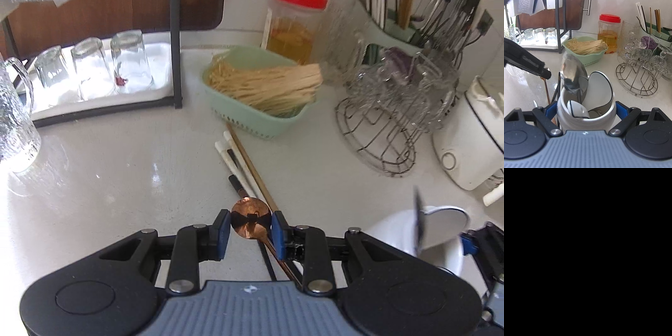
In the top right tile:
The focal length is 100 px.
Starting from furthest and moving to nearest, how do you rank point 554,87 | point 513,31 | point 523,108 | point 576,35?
point 576,35
point 513,31
point 554,87
point 523,108

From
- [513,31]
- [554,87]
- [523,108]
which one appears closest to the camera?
[523,108]

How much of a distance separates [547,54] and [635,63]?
354 millimetres

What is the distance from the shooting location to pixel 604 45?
0.31 m

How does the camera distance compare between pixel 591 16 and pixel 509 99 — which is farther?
pixel 591 16

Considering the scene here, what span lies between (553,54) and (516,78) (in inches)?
7.49

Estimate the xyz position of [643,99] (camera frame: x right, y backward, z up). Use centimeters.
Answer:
(16.8, -27.5, -4.8)

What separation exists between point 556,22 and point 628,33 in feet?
0.95

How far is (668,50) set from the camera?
9.57 inches

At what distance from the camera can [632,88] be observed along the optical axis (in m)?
0.30

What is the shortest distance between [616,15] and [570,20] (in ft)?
0.70

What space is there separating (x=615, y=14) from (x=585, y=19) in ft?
0.49

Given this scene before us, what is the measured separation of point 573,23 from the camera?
0.38m

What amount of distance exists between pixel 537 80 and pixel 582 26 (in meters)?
0.35

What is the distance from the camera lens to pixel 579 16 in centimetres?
36.4

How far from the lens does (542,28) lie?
0.40 m

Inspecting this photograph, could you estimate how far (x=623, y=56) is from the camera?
41.9 cm

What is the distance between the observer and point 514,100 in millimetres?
237

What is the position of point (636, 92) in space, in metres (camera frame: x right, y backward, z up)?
(0.146, -0.284, -0.029)

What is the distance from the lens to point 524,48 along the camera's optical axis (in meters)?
0.42

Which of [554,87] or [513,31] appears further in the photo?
[513,31]

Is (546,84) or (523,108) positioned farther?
(546,84)

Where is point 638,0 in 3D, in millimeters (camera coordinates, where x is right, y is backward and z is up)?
(234, -296, 372)
